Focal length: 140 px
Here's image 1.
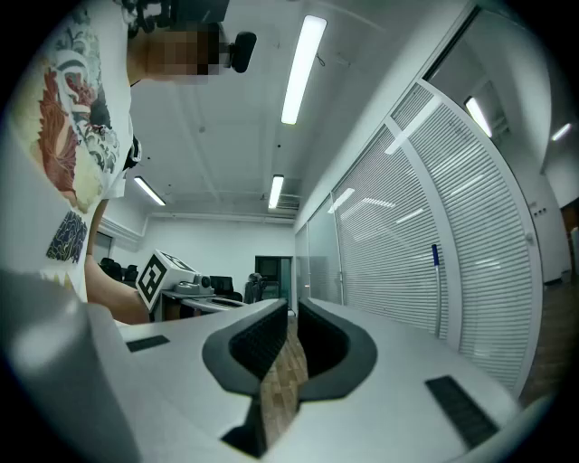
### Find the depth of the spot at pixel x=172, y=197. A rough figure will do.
The estimated depth of the spot at pixel x=172, y=197 from the camera is 365cm.

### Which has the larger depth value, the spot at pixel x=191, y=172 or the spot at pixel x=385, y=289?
As for the spot at pixel x=191, y=172 and the spot at pixel x=385, y=289, the farther away is the spot at pixel x=191, y=172.

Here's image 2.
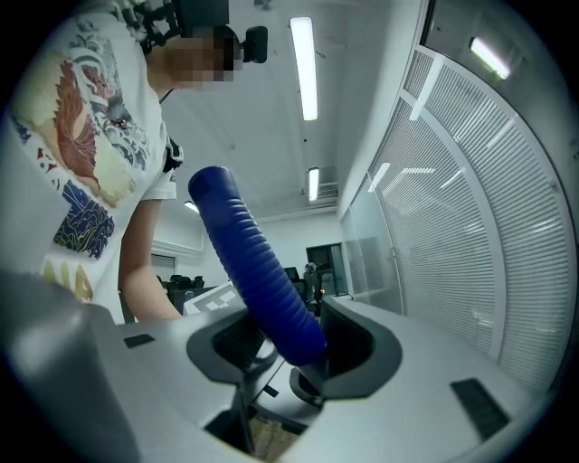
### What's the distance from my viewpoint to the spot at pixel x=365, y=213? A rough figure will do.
The spot at pixel x=365, y=213 is at a depth of 237cm.

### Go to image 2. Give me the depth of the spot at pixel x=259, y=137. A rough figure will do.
The range from the camera to the spot at pixel x=259, y=137 is 252cm.

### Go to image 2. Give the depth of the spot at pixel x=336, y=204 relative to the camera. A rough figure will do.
The range from the camera to the spot at pixel x=336, y=204 is 453cm.

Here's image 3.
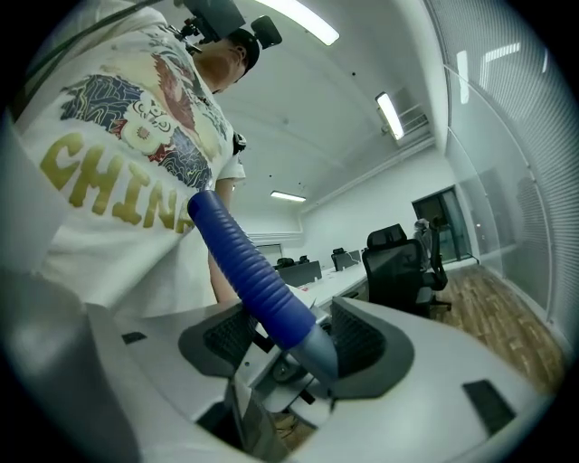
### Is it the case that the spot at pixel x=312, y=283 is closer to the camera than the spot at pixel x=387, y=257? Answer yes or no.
No.

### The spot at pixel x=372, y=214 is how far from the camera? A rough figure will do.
Along the camera's viewing axis, the spot at pixel x=372, y=214 is 374cm out.

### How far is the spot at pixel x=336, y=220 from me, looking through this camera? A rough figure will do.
Relative to the camera, the spot at pixel x=336, y=220 sits at a depth of 466cm.

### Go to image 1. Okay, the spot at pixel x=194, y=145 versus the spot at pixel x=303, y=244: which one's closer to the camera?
Of the spot at pixel x=194, y=145 and the spot at pixel x=303, y=244, the camera is closer to the spot at pixel x=194, y=145.

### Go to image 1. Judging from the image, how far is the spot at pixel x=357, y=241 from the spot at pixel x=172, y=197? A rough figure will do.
In the real scene, the spot at pixel x=357, y=241 and the spot at pixel x=172, y=197 are separated by 540cm, point to point.

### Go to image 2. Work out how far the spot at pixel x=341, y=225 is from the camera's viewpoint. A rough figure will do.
The estimated depth of the spot at pixel x=341, y=225 from the camera is 439cm.

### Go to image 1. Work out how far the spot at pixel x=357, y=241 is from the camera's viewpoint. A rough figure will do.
The distance from the camera to the spot at pixel x=357, y=241 comes out to 146cm.

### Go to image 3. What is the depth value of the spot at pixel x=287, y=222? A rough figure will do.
Along the camera's viewing axis, the spot at pixel x=287, y=222 is 562cm out.

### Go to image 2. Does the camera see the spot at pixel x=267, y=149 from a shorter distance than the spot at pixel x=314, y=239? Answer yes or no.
Yes.

